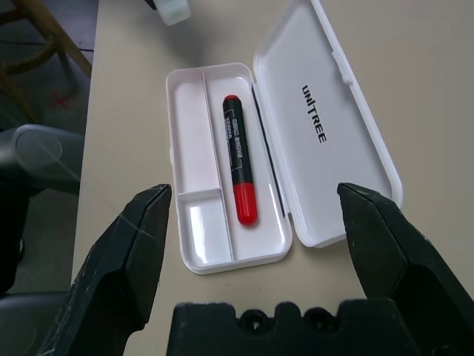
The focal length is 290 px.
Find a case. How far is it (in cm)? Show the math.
Pixel: (315, 139)
Edge pixels: (175, 184), (364, 98)
Apparent size = sqrt((364 - 175)^2 + (184 - 98)^2) = 208 px
Actual size ≈ 15.8 cm
Depth = focal length * actual size / apparent size = 290 * 15.8 / 208 = 22.0 cm
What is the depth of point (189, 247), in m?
0.230
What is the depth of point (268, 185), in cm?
25.2
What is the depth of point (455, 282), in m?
0.072
